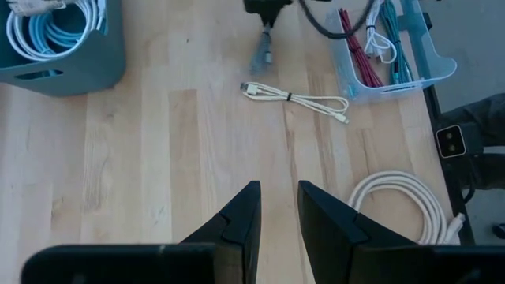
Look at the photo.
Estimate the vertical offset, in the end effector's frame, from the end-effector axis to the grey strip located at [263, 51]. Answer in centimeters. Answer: Go 5.6 centimeters up.
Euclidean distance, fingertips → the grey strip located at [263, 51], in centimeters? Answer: Looks like 37.7 centimeters.
